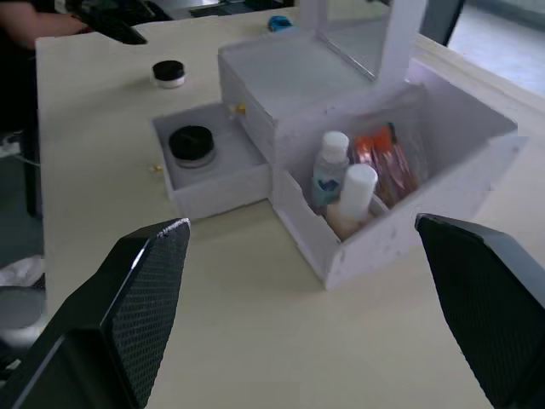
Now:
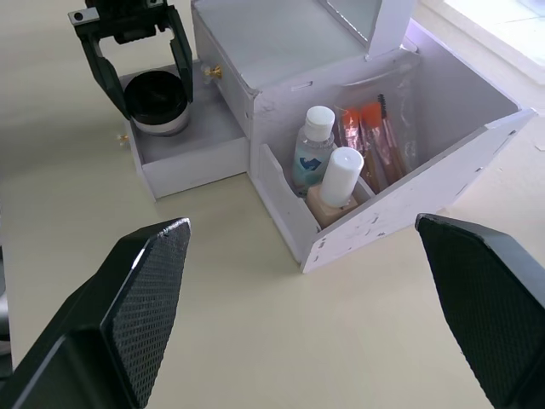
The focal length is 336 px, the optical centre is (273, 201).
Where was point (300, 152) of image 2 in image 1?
[318, 175]
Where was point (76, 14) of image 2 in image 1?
moved
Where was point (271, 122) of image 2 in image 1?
[290, 149]
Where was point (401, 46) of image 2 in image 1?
[405, 80]
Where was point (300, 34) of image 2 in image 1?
[314, 74]
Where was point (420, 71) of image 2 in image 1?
[425, 101]
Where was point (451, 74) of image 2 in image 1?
[453, 101]
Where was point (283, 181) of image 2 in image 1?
[304, 200]
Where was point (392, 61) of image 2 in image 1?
[399, 94]
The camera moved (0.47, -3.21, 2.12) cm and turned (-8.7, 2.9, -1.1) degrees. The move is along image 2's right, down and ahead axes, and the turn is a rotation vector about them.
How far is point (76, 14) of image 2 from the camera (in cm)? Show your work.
Match in image 1: it moved, so can't triangulate
Depth by eye ≈ 27.8 cm
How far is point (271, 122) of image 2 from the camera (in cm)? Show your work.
Match in image 1: (290, 149)
Lens distortion: small
With the camera's turn undone = (290, 149) rotated by (8.7, -2.9, 1.1) degrees = (275, 95)
Shift in y = 95 − 122 = -27 px
Pixels from centre = 95 − 201 = -106 px
Depth = (focal length × move down − pixels from centre × move ahead) / shift = (336 × (-3.21) − (-106) × 2.12) / (-27) = (-1078.56 − (-224.72)) / (-27) = -853.84 / (-27) = 31.6 cm
